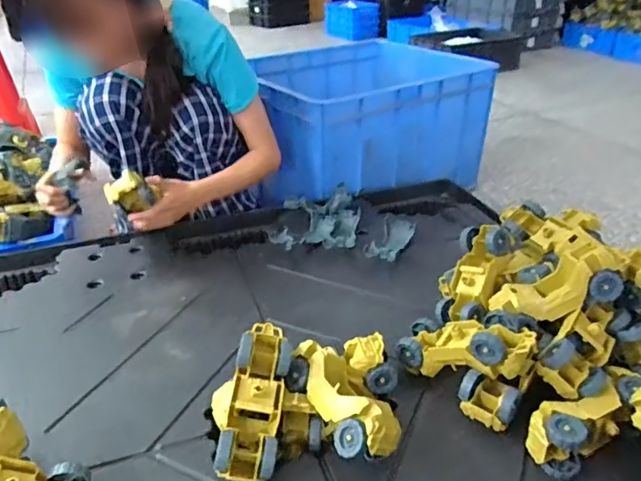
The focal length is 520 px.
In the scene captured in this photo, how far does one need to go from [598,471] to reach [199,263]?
66.2 cm

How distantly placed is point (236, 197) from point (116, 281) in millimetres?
319

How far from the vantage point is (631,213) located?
1.149 m

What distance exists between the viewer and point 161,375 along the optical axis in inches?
26.35

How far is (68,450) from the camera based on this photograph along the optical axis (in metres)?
0.573

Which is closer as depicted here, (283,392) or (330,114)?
(283,392)

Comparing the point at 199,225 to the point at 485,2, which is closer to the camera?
the point at 199,225

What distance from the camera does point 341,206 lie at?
3.296ft

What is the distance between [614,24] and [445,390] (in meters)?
2.079

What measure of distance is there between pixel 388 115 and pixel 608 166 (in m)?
0.611

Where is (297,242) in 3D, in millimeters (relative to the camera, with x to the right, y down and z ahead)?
(-41, 4, 908)

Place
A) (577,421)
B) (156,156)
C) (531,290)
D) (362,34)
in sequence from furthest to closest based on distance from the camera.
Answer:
(362,34), (156,156), (531,290), (577,421)

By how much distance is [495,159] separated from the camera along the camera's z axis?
1.447 metres

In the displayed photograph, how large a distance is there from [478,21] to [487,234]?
6.669 ft

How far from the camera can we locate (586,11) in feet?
7.466

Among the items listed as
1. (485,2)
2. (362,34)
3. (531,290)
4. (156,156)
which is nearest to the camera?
(531,290)

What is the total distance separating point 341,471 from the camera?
0.558 metres

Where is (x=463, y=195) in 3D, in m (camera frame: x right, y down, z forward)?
(0.307, -0.097, 1.108)

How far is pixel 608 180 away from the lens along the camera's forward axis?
1253mm

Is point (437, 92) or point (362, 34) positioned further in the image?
point (362, 34)

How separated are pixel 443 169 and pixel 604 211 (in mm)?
367

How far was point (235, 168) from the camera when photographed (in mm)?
933

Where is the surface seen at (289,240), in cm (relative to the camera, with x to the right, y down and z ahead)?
(-5.5, -0.1, 90.7)
